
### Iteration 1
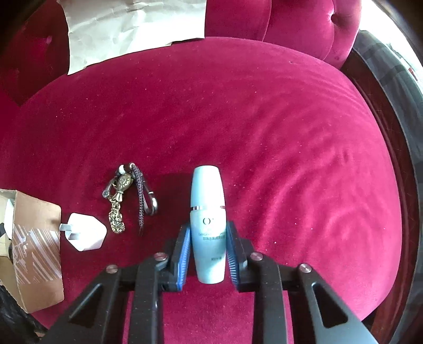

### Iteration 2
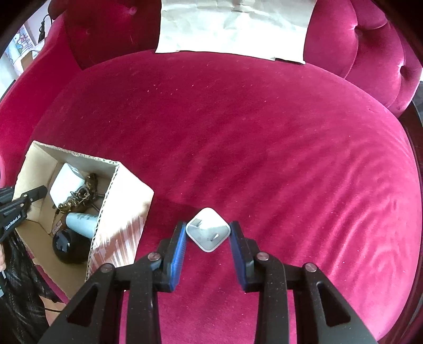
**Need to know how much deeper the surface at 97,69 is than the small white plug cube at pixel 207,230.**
163 mm

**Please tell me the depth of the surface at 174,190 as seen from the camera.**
159 mm

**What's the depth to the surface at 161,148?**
174 mm

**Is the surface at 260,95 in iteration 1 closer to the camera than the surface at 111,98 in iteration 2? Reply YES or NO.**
YES

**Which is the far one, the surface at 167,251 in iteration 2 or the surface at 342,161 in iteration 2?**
the surface at 342,161 in iteration 2

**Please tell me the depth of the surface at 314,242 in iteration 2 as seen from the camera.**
133 mm

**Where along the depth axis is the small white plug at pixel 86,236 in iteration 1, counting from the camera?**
98 mm

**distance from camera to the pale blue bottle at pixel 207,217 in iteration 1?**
109 mm

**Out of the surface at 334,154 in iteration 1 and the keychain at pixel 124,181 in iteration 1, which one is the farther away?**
the surface at 334,154 in iteration 1

